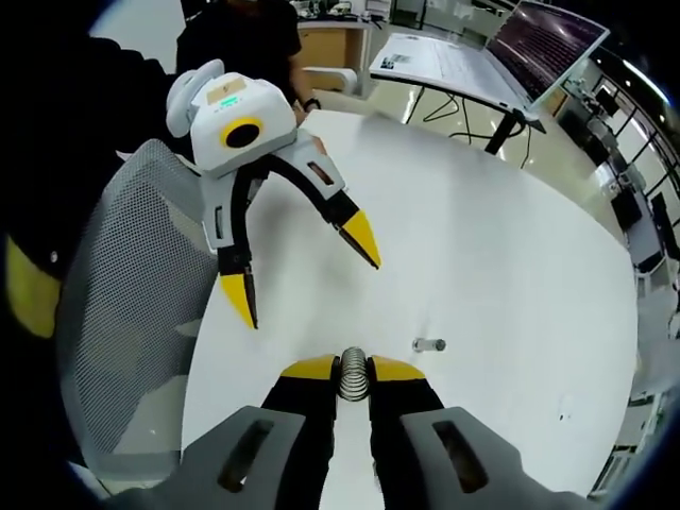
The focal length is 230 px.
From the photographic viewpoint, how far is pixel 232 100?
0.091 meters

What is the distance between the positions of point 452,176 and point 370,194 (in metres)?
0.149

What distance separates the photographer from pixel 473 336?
0.768 feet

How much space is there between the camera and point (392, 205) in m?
0.296

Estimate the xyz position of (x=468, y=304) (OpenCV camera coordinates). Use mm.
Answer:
(150, 57, 249)

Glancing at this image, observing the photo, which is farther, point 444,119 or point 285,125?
point 444,119

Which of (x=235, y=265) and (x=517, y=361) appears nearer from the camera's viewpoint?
(x=235, y=265)

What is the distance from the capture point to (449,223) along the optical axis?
289 millimetres

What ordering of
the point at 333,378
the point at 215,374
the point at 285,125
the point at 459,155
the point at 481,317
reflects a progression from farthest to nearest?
the point at 459,155
the point at 481,317
the point at 215,374
the point at 285,125
the point at 333,378

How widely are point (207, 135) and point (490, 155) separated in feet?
1.551

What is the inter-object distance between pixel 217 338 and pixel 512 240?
1.438 feet

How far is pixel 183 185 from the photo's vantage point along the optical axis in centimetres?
19.8

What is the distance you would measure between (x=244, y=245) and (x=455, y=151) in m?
0.385

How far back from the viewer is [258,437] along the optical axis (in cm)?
4.6

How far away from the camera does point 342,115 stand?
0.375 meters

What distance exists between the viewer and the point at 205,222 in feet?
0.501

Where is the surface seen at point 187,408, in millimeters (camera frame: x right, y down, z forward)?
(-207, 193, 184)

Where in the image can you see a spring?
(354, 376)
